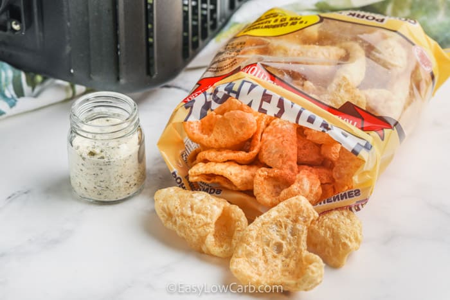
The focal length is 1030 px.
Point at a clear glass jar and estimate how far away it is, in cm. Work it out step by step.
Position in the image: (106, 148)
Endpoints: (102, 92), (108, 202)
Apparent size = √((108 - 102)² + (202 - 92)²) = 110 px
Actual size ≈ 7.8 cm
Distance = focal length × actual size / apparent size = 1030 × 7.8 / 110 = 73.0 cm
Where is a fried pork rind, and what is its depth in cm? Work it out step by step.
Position in the image: (279, 248)
Endpoints: (258, 284), (307, 200)
Apparent size = √((307 - 258)² + (284 - 200)²) = 97 px
Actual size ≈ 6.4 cm
Distance = focal length × actual size / apparent size = 1030 × 6.4 / 97 = 68.0 cm
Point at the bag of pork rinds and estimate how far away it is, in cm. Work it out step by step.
Position in the image: (305, 108)
Endpoints: (168, 165), (443, 52)
Apparent size = √((443 - 168)² + (165 - 52)²) = 297 px
Actual size ≈ 21.2 cm
Distance = focal length × actual size / apparent size = 1030 × 21.2 / 297 = 73.5 cm
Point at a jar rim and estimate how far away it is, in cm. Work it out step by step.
Position in the image: (105, 103)
Endpoints: (70, 115), (137, 114)
Apparent size = √((137 - 70)² + (115 - 114)²) = 67 px
Actual size ≈ 4.7 cm
Distance = focal length × actual size / apparent size = 1030 × 4.7 / 67 = 72.3 cm
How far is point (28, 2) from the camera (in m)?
0.793
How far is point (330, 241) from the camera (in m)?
0.684
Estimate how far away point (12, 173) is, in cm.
76.5
